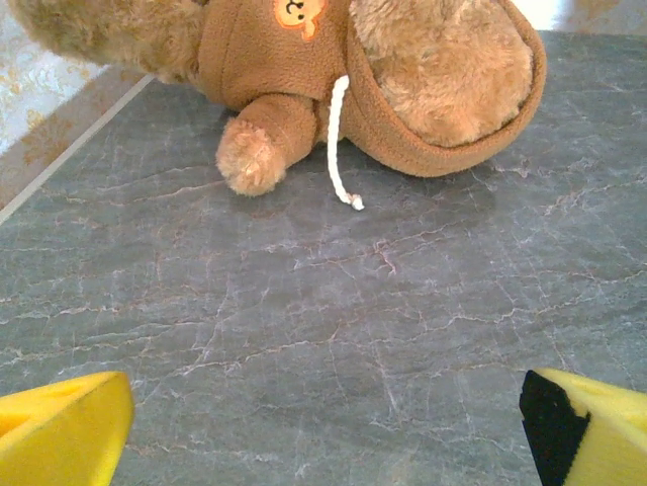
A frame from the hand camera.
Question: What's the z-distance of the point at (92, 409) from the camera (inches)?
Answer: 3.2 inches

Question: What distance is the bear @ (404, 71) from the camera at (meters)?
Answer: 0.193 meters

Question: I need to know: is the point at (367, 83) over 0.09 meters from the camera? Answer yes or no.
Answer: yes

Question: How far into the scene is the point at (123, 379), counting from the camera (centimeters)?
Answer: 9.3 centimeters

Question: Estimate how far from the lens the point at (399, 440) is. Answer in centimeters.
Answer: 14.6 centimeters

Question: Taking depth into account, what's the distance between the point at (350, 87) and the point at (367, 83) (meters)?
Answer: 0.012 meters

